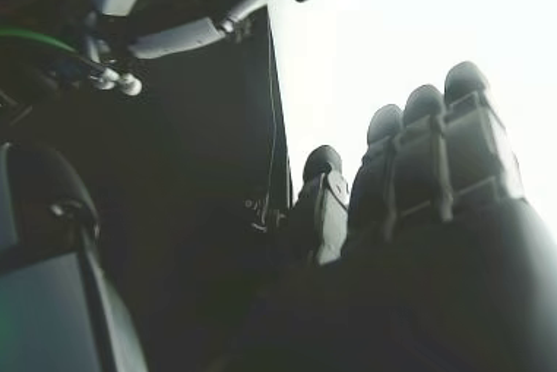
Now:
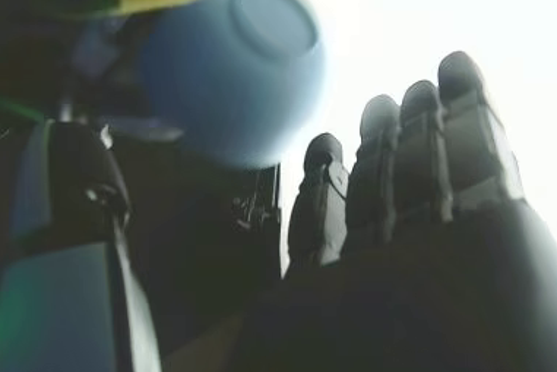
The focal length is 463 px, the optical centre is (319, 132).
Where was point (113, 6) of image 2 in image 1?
out of view
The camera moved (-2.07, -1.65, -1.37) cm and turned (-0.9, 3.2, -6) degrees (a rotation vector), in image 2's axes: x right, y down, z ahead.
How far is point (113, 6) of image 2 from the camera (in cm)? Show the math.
Match in image 1: out of view, so can't triangulate
Depth ≈ 9.0 cm
